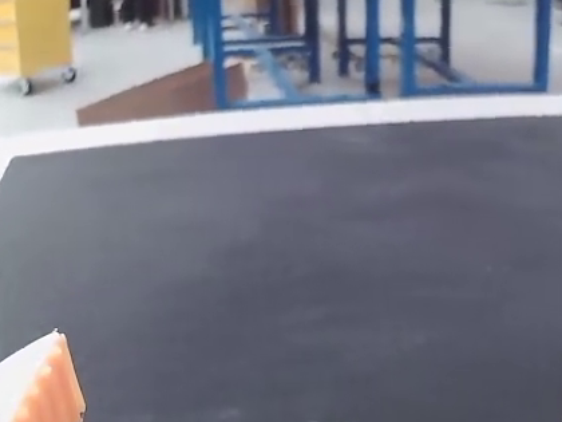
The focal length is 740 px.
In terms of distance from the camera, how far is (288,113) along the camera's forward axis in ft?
3.440

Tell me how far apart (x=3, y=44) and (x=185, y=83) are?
1.948 m

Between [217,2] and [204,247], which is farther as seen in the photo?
[217,2]

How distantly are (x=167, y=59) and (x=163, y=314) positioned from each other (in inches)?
176.51

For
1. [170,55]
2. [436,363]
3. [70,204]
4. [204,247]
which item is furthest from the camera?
[170,55]

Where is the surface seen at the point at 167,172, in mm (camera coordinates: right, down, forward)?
(-130, -44, 834)

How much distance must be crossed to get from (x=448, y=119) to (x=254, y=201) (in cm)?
38.2

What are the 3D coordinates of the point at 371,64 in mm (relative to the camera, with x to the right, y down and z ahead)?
(362, -598, 2966)

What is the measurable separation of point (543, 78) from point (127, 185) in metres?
2.608

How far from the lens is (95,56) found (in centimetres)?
512.5

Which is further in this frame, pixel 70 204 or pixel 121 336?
pixel 70 204

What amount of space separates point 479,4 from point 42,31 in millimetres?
3718

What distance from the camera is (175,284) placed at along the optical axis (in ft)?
1.942

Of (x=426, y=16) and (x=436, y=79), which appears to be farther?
(x=426, y=16)

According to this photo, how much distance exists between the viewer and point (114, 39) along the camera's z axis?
5.722 m

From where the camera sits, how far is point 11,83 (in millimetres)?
4544

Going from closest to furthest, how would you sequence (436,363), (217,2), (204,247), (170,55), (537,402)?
1. (537,402)
2. (436,363)
3. (204,247)
4. (217,2)
5. (170,55)

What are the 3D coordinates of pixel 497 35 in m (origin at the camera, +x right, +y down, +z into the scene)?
(1.503, -1.253, 4.928)

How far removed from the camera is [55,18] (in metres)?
4.212

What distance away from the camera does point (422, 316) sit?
20.97 inches

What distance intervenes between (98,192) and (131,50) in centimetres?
470.5

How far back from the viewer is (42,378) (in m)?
0.116

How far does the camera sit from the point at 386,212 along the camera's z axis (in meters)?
0.713
